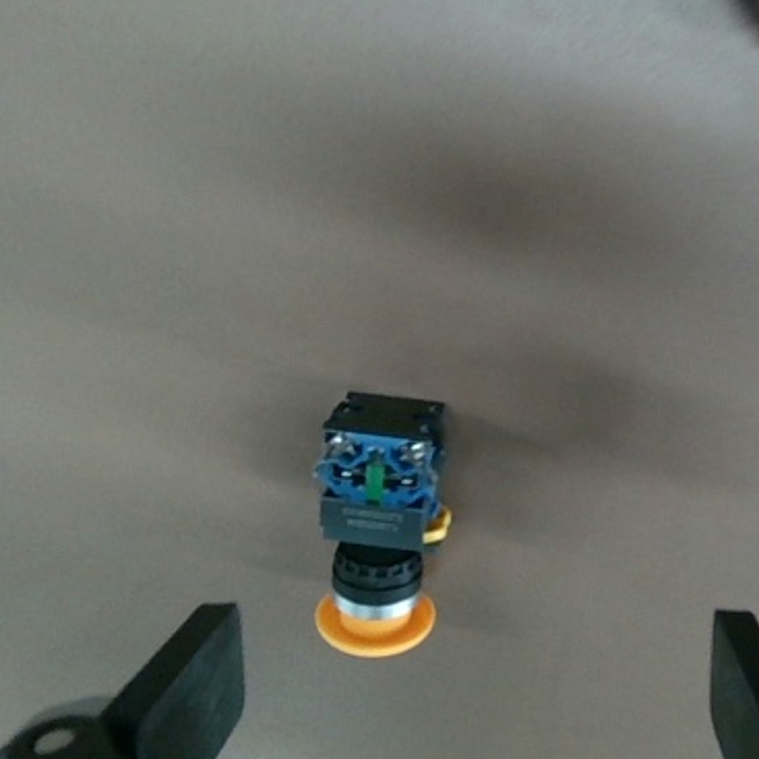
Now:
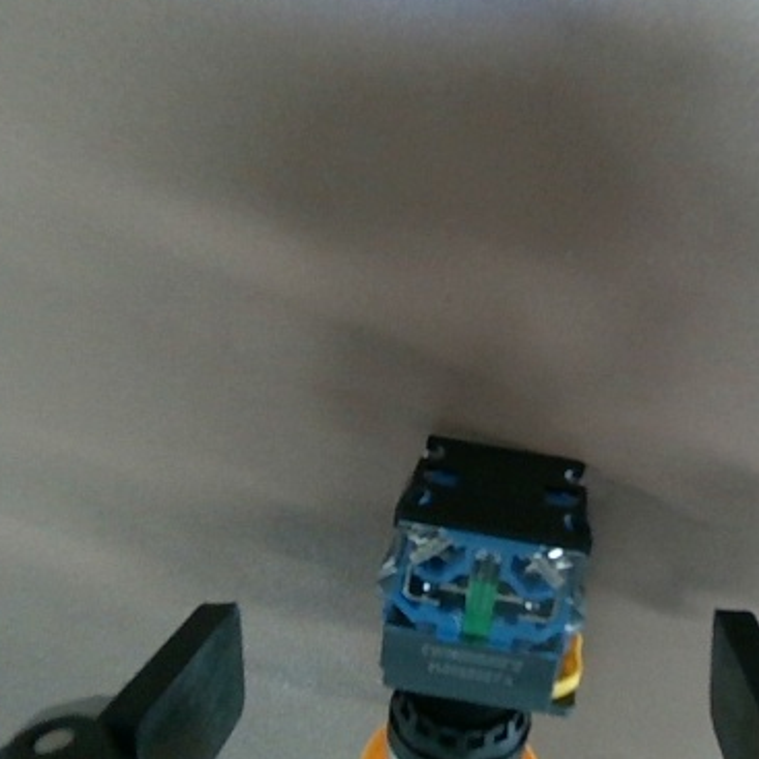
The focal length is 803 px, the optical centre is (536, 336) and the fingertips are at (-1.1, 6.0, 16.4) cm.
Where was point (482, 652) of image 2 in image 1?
[378, 510]
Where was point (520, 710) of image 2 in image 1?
[414, 552]
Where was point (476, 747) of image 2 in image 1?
[381, 577]
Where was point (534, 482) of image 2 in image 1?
[409, 411]
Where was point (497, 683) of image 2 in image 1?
[389, 530]
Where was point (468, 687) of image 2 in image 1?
[373, 535]
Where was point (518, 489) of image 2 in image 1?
[398, 414]
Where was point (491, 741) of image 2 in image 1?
[391, 573]
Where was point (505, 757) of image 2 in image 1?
[404, 585]
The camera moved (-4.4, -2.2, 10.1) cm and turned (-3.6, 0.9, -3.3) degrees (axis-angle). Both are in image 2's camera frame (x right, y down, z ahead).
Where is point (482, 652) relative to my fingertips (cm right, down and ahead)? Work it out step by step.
Same point in image 1: (378, 510)
Lens distortion: small
Without the rotation = (378, 510) rotated by (3.6, -0.9, 3.3) degrees = (358, 449)
Shift in y = 449 - 652 = -203 px
Pixels from centre = 449 - 336 = 113 px
Depth = (focal length * move down - pixels from centre * move ahead) / shift = (803 * (-2.2) - 113 * 10.1) / (-203) = (-1766.6 - 1141.3) / (-203) = -2907.9 / (-203) = 14.3 cm
Right of the camera = (x - centre x) * depth / focal length = (482 - 536) * 14.3 / 803 = -1.0 cm
Down from the camera = (y - centre y) * depth / focal length = (652 - 336) * 14.3 / 803 = 5.6 cm
Offset = (right, down, depth) - fingertips = (-1.0, 5.6, 14.3) - (-1.1, 6.0, 16.4) = (0.1, -0.4, -2.1) cm
Between the fingers? yes
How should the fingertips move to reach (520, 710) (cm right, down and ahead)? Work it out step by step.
Same point in image 1: (414, 552)
Lens distortion: small
Without the rotation = (414, 552) rotated by (3.6, -0.9, 3.3) degrees = (392, 492)
Shift in y = 492 - 710 = -218 px
Pixels from centre = 492 - 336 = 156 px
Depth = (focal length * move down - pixels from centre * move ahead) / shift = (803 * (-2.2) - 156 * 10.1) / (-218) = (-1766.6 - 1575.6) / (-218) = -3342.2 / (-218) = 15.3 cm
Right of the camera = (x - centre x) * depth / focal length = (520 - 536) * 15.3 / 803 = -0.3 cm
Down from the camera = (y - centre y) * depth / focal length = (710 - 336) * 15.3 / 803 = 7.1 cm
Offset = (right, down, depth) - fingertips = (-0.3, 7.1, 15.3) - (-1.1, 6.0, 16.4) = (0.8, 1.1, -1.1) cm
Between the fingers? maybe
